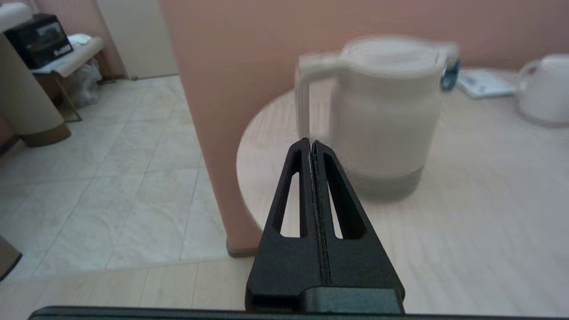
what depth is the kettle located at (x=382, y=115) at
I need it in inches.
13.1 in
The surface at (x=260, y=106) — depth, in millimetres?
797 mm
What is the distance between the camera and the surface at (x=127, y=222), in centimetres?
138.9 cm
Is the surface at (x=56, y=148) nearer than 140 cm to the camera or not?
no
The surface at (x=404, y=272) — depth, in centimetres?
33.1 cm
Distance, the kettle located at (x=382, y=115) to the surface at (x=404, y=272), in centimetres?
18.2 cm
